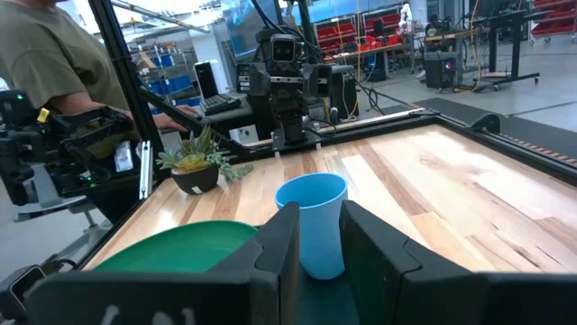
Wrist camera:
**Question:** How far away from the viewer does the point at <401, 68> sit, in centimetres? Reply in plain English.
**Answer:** Measured from the camera, the point at <401, 68> is 447.2 centimetres away.

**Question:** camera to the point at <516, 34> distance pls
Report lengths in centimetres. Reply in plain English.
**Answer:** The z-distance from the camera to the point at <516, 34> is 348.1 centimetres.

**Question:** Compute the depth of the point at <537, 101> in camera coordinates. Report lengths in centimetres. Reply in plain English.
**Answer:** In camera coordinates, the point at <537, 101> has a depth of 276.2 centimetres.

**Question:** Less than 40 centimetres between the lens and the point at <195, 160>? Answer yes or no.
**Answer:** No.

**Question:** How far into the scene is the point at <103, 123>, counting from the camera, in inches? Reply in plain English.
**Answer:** From the viewpoint of this photo, the point at <103, 123> is 28.9 inches away.

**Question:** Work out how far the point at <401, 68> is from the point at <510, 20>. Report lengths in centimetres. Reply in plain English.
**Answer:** The straight-line distance between the point at <401, 68> and the point at <510, 20> is 139.7 centimetres.

